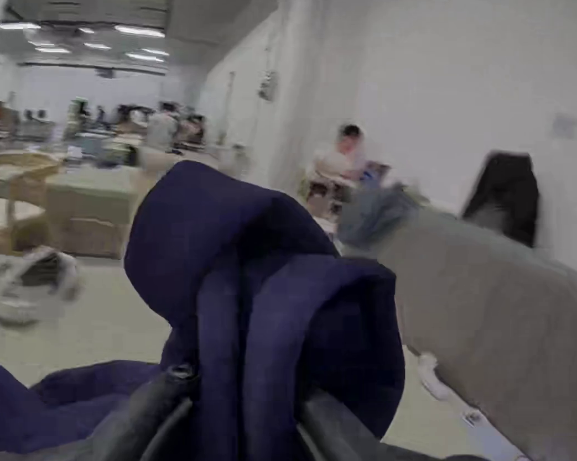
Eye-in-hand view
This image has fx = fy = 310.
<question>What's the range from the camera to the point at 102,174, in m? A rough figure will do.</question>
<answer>2.14 m</answer>
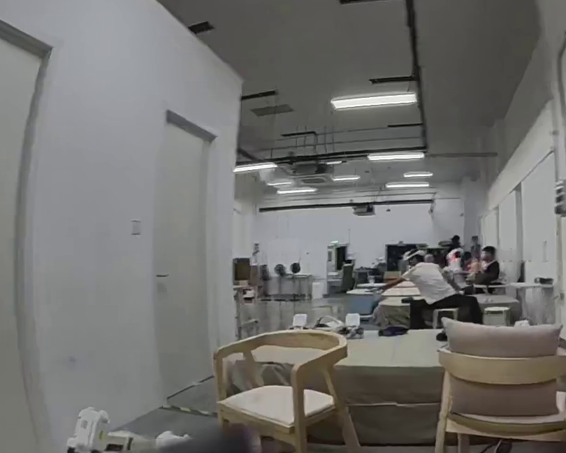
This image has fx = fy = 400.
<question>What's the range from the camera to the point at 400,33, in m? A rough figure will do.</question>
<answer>6.64 m</answer>
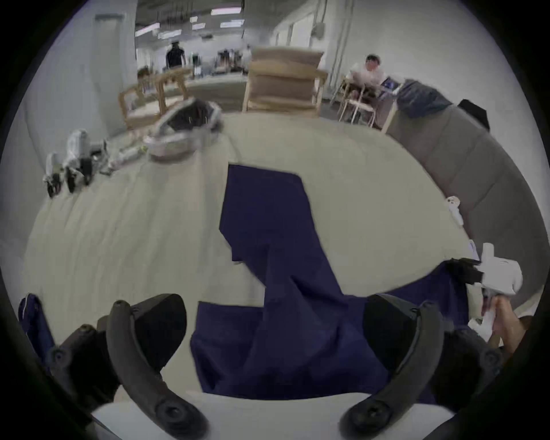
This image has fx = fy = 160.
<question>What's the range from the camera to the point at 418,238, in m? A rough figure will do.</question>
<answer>0.29 m</answer>
